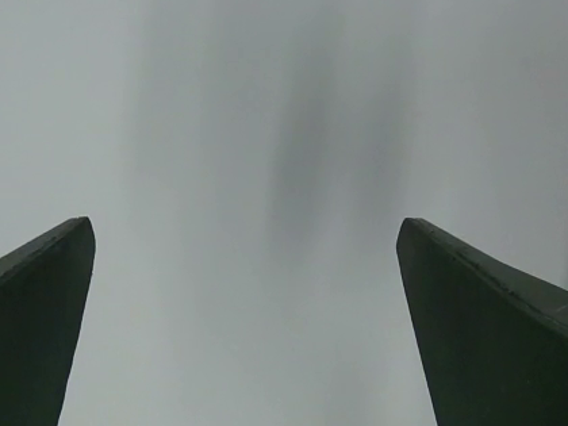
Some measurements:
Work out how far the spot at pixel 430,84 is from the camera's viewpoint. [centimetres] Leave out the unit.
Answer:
29.6
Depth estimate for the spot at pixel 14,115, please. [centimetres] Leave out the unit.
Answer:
34.4
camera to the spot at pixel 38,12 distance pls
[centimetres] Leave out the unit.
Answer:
34.4
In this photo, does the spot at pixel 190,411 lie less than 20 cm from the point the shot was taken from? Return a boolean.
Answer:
false
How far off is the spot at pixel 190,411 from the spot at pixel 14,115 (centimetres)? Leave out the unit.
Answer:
22.9
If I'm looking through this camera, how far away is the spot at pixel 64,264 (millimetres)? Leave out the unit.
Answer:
117
